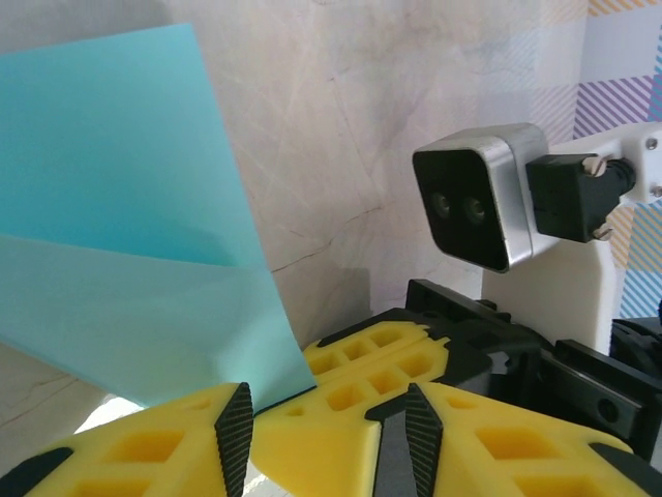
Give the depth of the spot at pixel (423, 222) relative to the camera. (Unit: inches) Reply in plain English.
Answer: The spot at pixel (423, 222) sits 8.4 inches from the camera.
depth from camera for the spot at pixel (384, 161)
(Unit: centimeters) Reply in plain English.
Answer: Relative to the camera, the spot at pixel (384, 161) sits at a depth of 17.6 centimeters.
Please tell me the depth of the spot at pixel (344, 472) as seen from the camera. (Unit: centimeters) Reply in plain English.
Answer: The z-distance from the camera to the spot at pixel (344, 472) is 10.4 centimeters.
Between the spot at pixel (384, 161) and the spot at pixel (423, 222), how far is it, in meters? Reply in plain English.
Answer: Between the spot at pixel (423, 222) and the spot at pixel (384, 161), the distance is 0.051 meters.
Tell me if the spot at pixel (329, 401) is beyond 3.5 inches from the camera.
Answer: yes
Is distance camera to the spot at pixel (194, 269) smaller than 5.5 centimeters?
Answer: no
